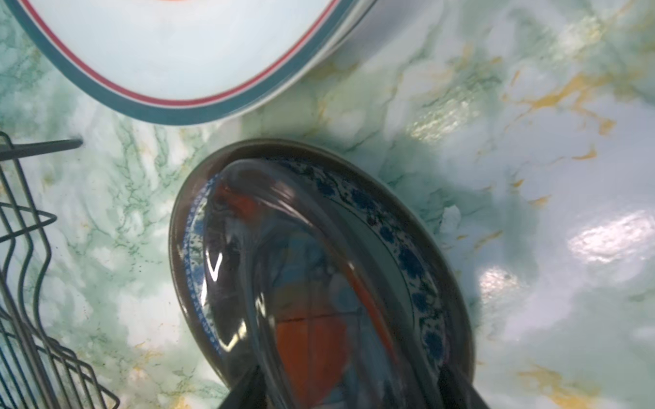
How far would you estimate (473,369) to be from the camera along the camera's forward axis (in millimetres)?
123

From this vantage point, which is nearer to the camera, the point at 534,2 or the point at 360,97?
the point at 534,2

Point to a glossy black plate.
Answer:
[311,291]

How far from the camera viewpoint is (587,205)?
9.6 cm

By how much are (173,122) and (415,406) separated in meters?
0.10

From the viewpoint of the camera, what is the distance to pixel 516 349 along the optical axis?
122mm

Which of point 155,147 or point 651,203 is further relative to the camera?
point 155,147

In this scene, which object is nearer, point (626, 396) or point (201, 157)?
point (626, 396)

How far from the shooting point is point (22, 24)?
12.4cm

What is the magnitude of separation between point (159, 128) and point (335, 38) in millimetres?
134

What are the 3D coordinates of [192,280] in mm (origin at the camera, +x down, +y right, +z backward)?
(34, -64, -162)

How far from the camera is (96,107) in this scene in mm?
194

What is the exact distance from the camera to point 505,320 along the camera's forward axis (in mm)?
120

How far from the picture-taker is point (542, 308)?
112mm

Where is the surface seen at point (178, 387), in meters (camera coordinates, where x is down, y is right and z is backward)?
(0.130, -0.112, -0.257)

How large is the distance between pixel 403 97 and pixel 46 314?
388mm

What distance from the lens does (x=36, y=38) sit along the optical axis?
124 mm
